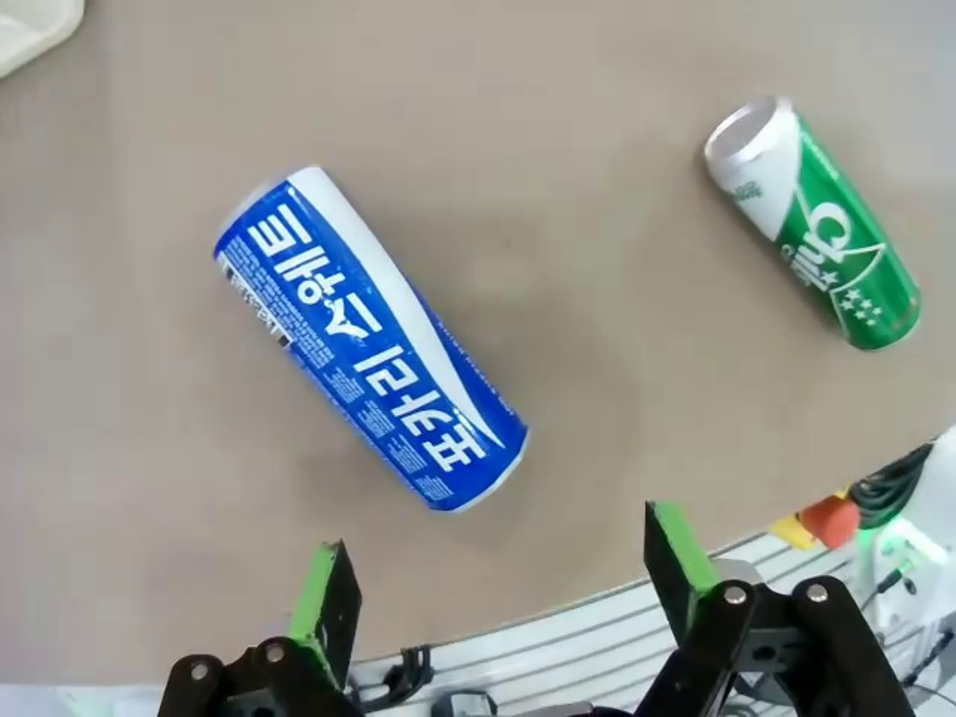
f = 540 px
Can you estimate how wide the can @ 300,254 actually is?
[1] 46 mm
[2] 30 mm
Answer: 1
length the can @ 300,254 please
[1] 61 mm
[2] 268 mm
[3] 127 mm
[4] 29 mm
Answer: 3
